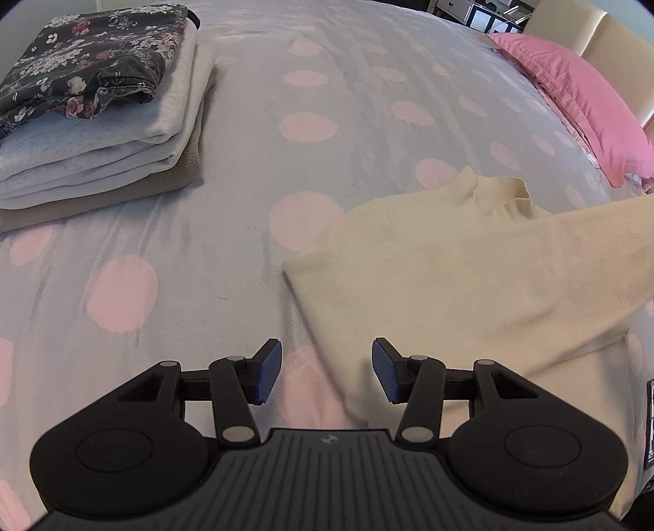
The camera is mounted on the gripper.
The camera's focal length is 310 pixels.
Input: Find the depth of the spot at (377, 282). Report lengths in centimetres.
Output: 23.7 cm.
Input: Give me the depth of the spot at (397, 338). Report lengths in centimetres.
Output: 21.6 cm.
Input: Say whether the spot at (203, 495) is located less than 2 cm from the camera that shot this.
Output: No.
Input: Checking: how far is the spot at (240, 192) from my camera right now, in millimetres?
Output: 273 mm.
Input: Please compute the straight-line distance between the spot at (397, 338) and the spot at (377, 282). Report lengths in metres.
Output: 0.048 m.
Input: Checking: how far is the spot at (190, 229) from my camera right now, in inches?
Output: 9.6 in.
